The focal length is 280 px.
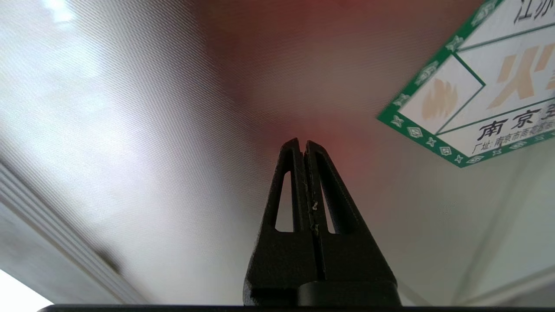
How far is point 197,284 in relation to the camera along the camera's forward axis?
1112mm

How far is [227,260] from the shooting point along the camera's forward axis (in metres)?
0.96
